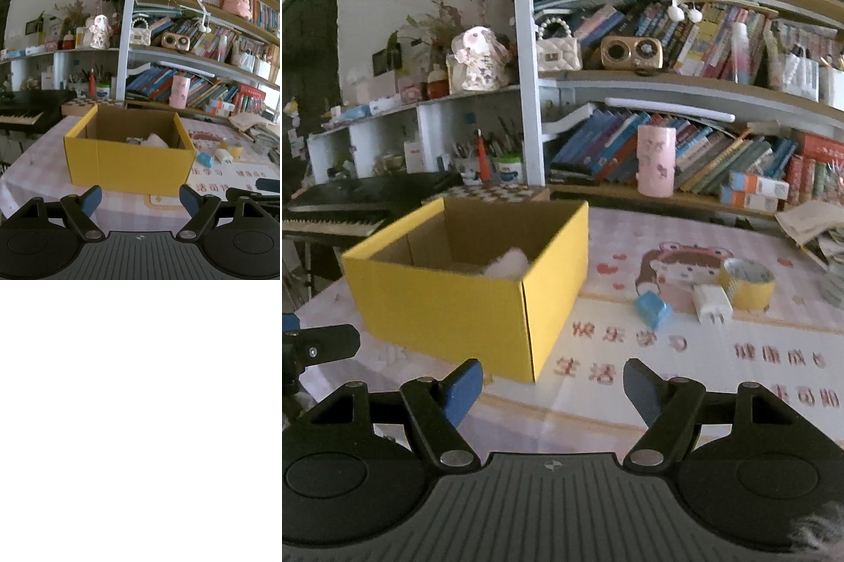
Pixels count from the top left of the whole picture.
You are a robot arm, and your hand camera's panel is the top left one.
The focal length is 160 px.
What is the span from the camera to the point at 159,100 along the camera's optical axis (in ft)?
2.791

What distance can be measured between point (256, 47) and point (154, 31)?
2.023 feet

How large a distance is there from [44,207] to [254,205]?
122mm

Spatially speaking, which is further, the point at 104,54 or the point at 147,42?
the point at 104,54

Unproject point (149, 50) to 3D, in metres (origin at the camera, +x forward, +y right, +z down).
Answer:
(0.693, 0.043, -0.434)

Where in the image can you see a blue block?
(205, 159)

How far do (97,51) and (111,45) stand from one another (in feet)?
0.794

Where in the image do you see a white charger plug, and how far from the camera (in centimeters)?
(223, 156), 45.3 centimeters

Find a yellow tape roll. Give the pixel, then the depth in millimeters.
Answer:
(234,147), 485 millimeters

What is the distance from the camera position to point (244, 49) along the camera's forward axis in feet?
1.973

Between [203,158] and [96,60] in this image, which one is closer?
[203,158]

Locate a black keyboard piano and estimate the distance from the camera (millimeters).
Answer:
(11, 112), 625 millimeters

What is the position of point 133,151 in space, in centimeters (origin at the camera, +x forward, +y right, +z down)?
(27.0, -1.0, 2.0)

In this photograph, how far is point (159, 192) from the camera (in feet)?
1.042

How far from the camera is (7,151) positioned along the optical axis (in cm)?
105.8

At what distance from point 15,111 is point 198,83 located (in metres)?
0.972

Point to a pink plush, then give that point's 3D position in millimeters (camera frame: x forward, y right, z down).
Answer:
(155, 141), at (372, 37, 3)

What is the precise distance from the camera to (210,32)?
0.656 m

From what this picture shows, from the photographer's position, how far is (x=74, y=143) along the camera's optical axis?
0.267 meters

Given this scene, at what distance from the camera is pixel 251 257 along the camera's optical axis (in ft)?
0.116

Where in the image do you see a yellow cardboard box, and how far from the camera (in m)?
[129, 164], 0.283 m

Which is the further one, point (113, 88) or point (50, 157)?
point (113, 88)

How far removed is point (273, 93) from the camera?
889 mm
